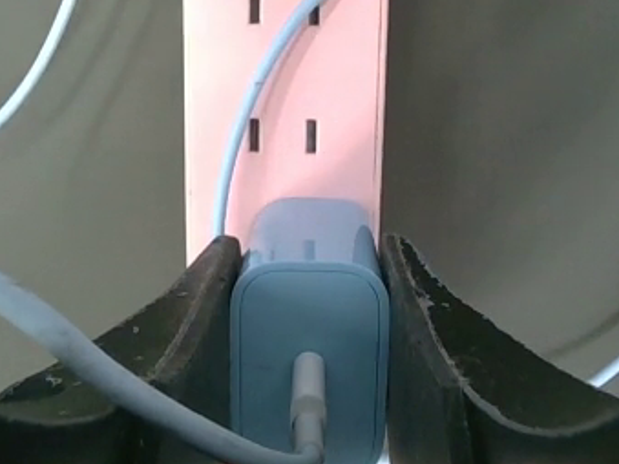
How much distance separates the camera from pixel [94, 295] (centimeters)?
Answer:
Around 21.0 centimeters.
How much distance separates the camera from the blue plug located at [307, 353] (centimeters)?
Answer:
Around 12.9 centimeters.
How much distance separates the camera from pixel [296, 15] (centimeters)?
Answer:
Around 14.8 centimeters.
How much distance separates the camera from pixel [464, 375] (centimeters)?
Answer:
Around 8.2 centimeters.
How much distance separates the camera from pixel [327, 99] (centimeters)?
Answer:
Around 15.6 centimeters.
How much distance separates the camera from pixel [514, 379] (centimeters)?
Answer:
Around 8.0 centimeters.
